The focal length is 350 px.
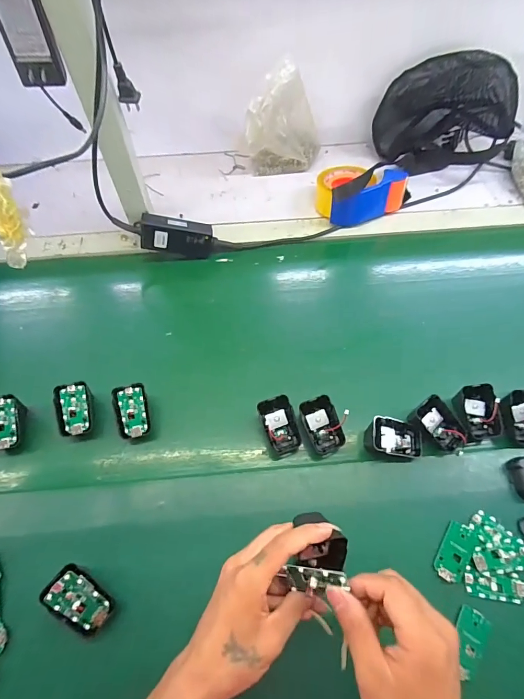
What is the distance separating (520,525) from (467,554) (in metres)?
0.08

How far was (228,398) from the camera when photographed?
0.53 metres

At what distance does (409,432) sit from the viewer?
458 mm

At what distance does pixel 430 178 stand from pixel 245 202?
1.255 ft

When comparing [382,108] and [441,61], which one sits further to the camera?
[382,108]

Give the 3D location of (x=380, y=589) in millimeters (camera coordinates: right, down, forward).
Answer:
(86, 177, 251)

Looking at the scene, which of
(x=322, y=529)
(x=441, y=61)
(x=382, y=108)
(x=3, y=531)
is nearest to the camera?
(x=322, y=529)

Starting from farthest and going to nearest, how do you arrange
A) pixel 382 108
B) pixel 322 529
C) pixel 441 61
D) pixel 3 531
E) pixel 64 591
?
pixel 382 108
pixel 441 61
pixel 3 531
pixel 64 591
pixel 322 529

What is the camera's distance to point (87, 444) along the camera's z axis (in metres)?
0.46

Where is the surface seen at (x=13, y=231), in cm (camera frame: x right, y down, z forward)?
(-12.0, -5.6, 17.3)

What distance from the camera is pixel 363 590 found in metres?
0.26

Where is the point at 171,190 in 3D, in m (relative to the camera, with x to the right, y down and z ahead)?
(-0.181, -0.314, 0.725)

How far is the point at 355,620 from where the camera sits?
0.822ft

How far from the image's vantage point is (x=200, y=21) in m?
0.68

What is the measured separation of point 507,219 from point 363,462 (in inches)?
22.62

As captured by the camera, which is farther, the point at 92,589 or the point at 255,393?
the point at 255,393

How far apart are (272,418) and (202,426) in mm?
107

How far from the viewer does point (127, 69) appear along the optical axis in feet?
2.09

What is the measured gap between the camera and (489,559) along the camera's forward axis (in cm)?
39.0

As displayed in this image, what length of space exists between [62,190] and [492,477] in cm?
87.9

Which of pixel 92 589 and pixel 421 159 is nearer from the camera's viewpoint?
pixel 92 589

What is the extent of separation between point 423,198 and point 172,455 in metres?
0.66

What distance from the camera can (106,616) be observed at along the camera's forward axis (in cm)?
35.3
